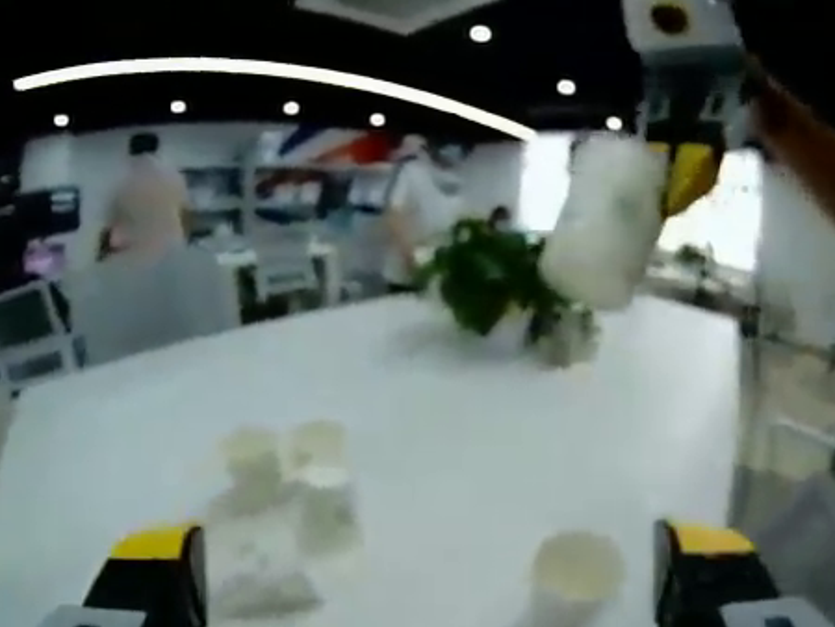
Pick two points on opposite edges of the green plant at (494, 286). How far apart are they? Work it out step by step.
Physical size ≈ 24.3 cm
Edge pixels: (464, 327), (530, 239)
Size in pixels = √((530 - 464)² + (327 - 239)²) = 110 px
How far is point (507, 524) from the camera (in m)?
0.406
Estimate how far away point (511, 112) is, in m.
4.948
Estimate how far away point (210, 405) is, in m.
0.640
